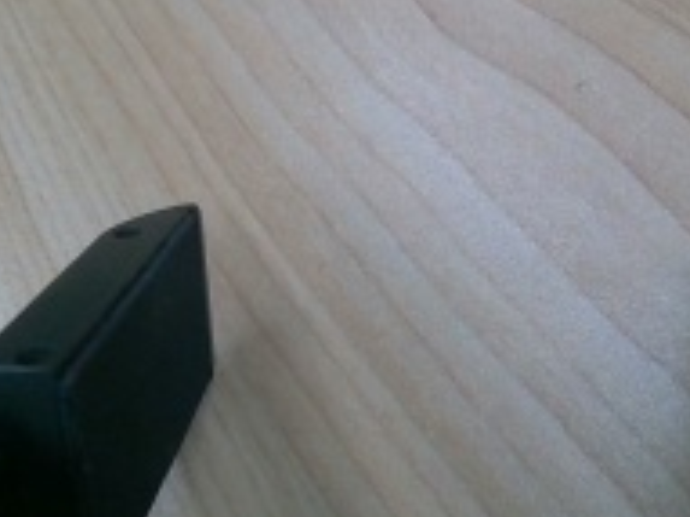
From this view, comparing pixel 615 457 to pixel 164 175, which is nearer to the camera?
pixel 615 457

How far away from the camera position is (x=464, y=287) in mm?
109

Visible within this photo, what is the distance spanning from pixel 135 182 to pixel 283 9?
40 mm

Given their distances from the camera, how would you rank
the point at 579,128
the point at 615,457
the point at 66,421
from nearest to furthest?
the point at 66,421
the point at 615,457
the point at 579,128

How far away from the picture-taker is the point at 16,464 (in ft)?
0.206

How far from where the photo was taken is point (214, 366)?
0.108 metres

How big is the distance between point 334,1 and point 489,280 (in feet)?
0.189

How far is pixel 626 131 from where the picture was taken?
117 millimetres

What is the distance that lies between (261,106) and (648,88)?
0.062 m

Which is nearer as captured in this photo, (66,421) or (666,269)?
(66,421)

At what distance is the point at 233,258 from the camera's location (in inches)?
4.48

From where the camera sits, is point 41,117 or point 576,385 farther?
point 41,117

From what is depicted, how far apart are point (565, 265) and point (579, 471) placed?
2.8 centimetres

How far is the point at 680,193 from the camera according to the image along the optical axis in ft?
0.368

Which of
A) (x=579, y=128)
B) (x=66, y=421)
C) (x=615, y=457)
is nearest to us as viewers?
(x=66, y=421)

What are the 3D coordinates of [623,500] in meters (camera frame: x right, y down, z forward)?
(0.034, 0.029, 0.095)

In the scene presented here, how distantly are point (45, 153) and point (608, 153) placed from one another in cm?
8.6

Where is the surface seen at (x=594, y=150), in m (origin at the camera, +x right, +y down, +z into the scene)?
(0.038, -0.017, 0.117)

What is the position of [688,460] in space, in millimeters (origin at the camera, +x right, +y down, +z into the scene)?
(43, 25, 97)

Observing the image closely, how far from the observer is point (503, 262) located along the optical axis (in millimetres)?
110

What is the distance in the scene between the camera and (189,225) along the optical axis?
83mm

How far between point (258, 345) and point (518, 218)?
0.134 feet

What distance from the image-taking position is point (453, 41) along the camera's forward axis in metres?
0.127
